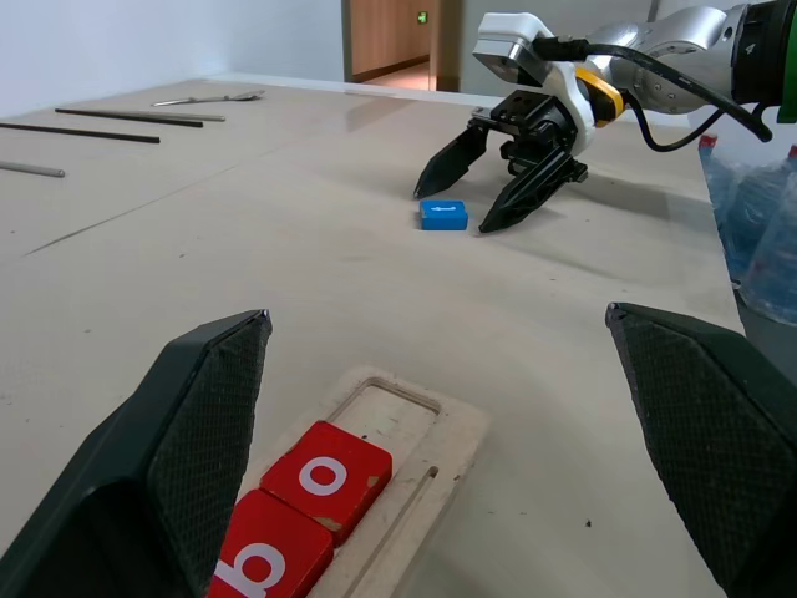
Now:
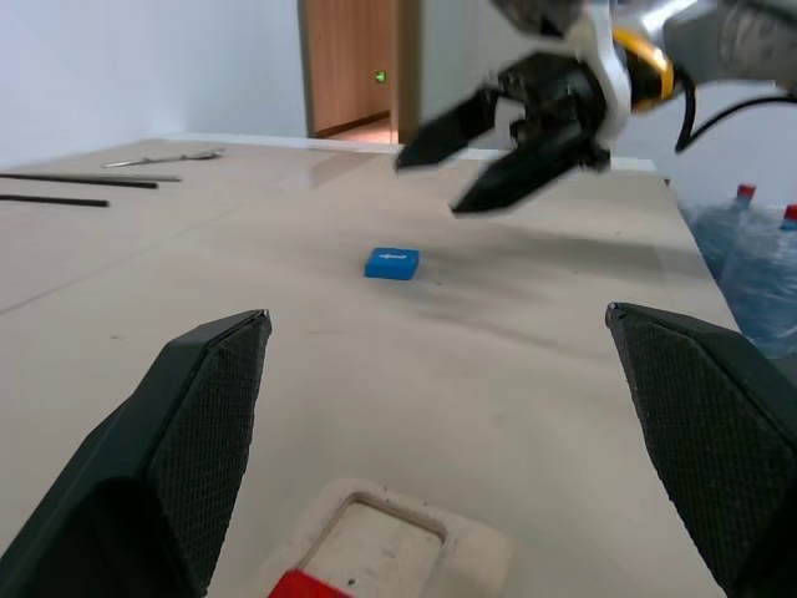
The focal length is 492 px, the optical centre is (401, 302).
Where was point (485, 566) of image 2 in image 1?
[468, 432]
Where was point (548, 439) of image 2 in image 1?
[536, 351]
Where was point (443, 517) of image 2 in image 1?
[440, 398]
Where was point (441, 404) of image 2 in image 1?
[449, 320]
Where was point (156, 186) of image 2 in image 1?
[202, 125]
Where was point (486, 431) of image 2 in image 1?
[484, 343]
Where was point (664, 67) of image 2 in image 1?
moved
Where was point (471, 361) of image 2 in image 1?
[479, 289]
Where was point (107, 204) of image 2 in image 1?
[159, 141]
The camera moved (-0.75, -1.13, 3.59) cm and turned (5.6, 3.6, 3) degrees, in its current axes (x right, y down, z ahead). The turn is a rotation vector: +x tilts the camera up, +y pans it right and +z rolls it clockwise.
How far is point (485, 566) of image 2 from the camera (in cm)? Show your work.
Match in image 1: (468, 432)
Lens distortion: small
Corrected for the turn = (468, 432) rotated by (-5.6, -3.6, -3) degrees = (446, 481)
Parallax in y = 481 - 566 = -85 px
Pixels from centre = 481 - 302 = 179 px
Depth = (focal length * move down - pixels from centre * move ahead) / parallax = (492 * (-1.13) - 179 * 3.59) / (-85) = (-555.96 - 642.61) / (-85) = -1198.57 / (-85) = 14.1 cm
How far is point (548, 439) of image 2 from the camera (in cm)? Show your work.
Match in image 1: (536, 351)
Lens distortion: small
Corrected for the turn = (536, 351) rotated by (-5.6, -3.6, -3) degrees = (509, 393)
Parallax in y = 393 - 439 = -46 px
Pixels from centre = 393 - 302 = 91 px
Depth = (focal length * move down - pixels from centre * move ahead) / parallax = (492 * (-1.13) - 91 * 3.59) / (-46) = (-555.96 - 326.69) / (-46) = -882.65 / (-46) = 19.2 cm
